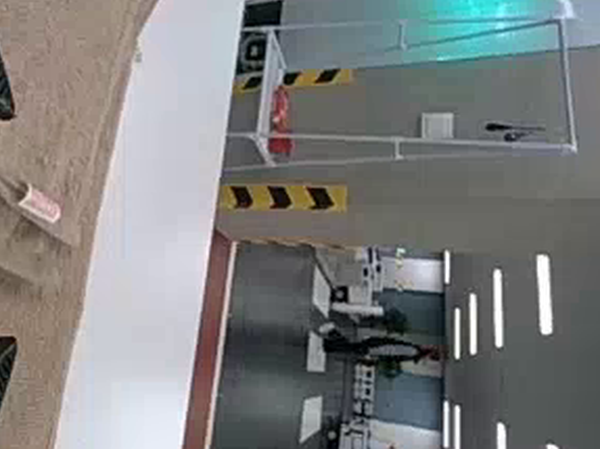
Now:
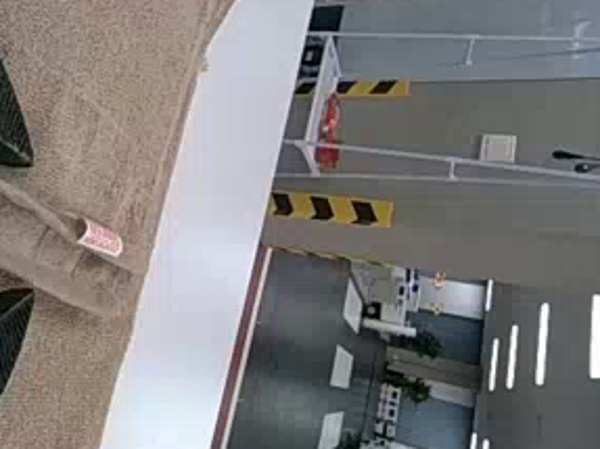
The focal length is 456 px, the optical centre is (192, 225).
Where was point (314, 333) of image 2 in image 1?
[286, 322]
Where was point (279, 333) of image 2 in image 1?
[251, 326]
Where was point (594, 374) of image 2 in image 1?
[545, 331]
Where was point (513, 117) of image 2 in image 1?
[449, 96]
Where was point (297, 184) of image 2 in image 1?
[254, 176]
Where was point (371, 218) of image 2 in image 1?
[327, 202]
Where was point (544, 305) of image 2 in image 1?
[497, 271]
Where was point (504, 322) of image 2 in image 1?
[463, 292]
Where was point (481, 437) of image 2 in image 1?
[452, 405]
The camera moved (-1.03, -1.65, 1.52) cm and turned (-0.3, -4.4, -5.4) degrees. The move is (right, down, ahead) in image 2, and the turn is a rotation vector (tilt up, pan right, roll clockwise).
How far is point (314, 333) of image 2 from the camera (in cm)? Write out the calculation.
Match in image 1: (286, 322)
Lens distortion: small
Corrected for the turn = (286, 322) rotated by (0.3, 4.4, 5.4) degrees = (313, 331)
Parallax in y = 331 - 333 = -2 px, too small to triangulate
Estimated depth: about 474.4 cm
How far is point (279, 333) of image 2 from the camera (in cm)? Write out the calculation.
Match in image 1: (251, 326)
Lens distortion: small
Corrected for the turn = (251, 326) rotated by (0.3, 4.4, 5.4) degrees = (277, 332)
Parallax in x = 277 - 279 = -2 px, too small to triangulate
Estimated depth: about 363.2 cm
